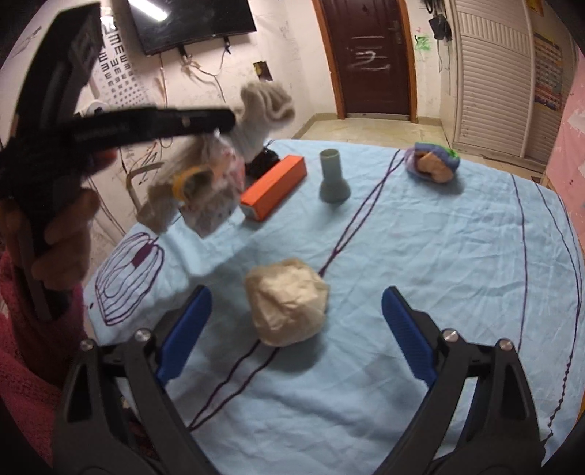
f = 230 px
**Which way in the image would the crumpled beige paper ball need to slide to cover the colourful balled sock at (433, 167), left or right? Return JSON.**
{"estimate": "right"}

**Which way would a fan aimed from the crumpled beige paper ball at the colourful balled sock at (433, 167) push the air, right or left as seen by the camera? Return JSON.**
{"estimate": "right"}

**Moving straight from the camera at a steady speed, which of the crumpled beige paper ball or the colourful balled sock at (433, 167) would be reached sooner? Return JSON.**
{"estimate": "the crumpled beige paper ball"}

**If a point cloud filter discards everything beyond a cutoff distance, which of the colourful balled sock at (433, 167) or the crumpled beige paper ball could survive while the other is cut? Return JSON.**
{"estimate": "the crumpled beige paper ball"}

